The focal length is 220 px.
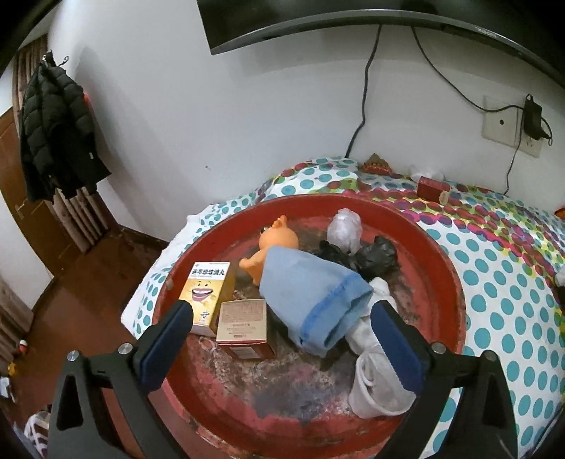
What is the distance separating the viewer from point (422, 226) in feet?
0.893

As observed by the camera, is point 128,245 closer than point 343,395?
No

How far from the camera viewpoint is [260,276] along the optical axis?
0.776 feet

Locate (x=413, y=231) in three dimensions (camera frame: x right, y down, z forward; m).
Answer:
(0.161, -0.010, 0.230)

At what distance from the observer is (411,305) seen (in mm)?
192

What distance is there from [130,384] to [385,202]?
0.381 meters

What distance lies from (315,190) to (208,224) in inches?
15.90

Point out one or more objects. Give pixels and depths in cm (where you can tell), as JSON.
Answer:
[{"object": "red tray", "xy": [434, 254], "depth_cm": 19.8}, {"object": "brown box", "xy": [244, 324], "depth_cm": 17.1}, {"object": "orange toy", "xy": [272, 247]}, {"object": "blue cloth", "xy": [311, 300], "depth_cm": 15.0}, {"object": "television", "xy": [353, 21]}]

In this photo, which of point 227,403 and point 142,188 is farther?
point 142,188

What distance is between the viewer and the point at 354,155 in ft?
1.401

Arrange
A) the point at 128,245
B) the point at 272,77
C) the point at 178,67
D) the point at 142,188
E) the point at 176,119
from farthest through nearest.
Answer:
the point at 128,245 → the point at 142,188 → the point at 176,119 → the point at 178,67 → the point at 272,77

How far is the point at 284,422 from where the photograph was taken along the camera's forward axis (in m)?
0.135

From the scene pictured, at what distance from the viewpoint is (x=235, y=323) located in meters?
0.173

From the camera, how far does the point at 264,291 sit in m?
0.177

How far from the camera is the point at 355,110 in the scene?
0.359m

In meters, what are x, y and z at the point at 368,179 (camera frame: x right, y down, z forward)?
(0.170, -0.116, 0.392)

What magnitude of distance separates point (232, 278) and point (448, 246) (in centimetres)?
29.3

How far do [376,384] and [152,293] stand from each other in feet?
1.560
